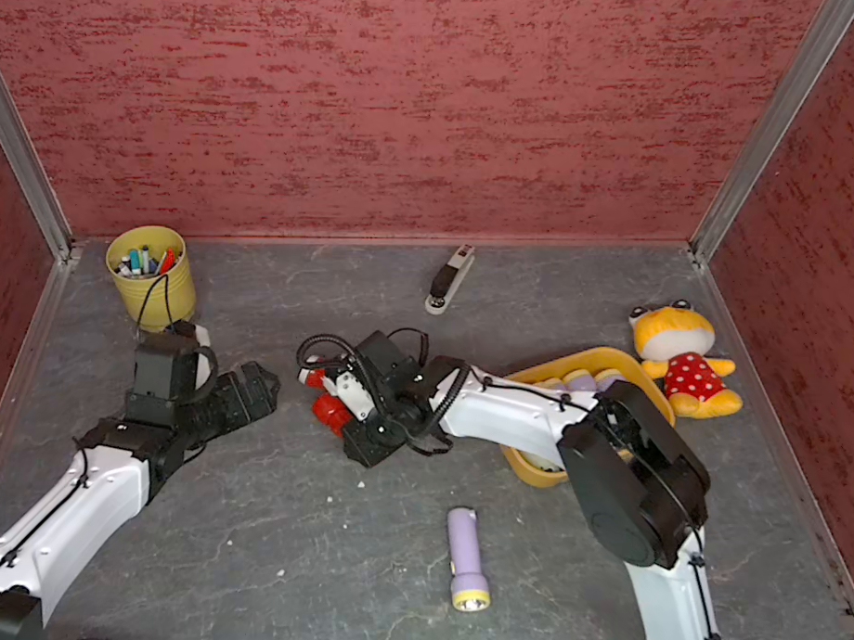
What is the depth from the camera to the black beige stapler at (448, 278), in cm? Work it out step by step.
Real size ≈ 13.9 cm
Opposite edges: (431, 313), (465, 244)
Apparent size = √((465 - 431)² + (313 - 244)²) = 77 px
Focal length ≈ 670 px
Depth = focal length × real size / apparent size = 670 × 13.9 / 77 = 120.9 cm
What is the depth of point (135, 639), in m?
0.818
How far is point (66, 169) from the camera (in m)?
1.147
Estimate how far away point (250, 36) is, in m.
0.947
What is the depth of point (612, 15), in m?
0.928
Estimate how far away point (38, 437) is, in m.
0.981
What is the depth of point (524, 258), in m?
1.216
